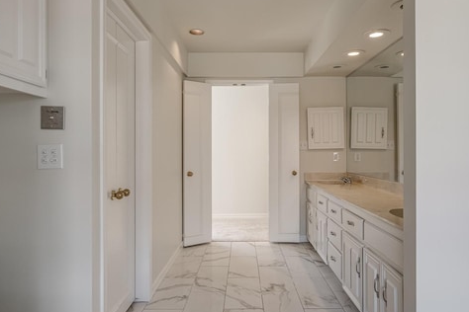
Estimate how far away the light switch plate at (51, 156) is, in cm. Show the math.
Opposite edges: (36, 156), (63, 156)
Physical size ≈ 13.2 cm
Size in the image = 63 − 36 = 27 px
Focal length ≈ 300 px
Distance from the camera = focal length × physical size ÷ size in the image = 300 × 13.2 ÷ 27 = 146.7 cm
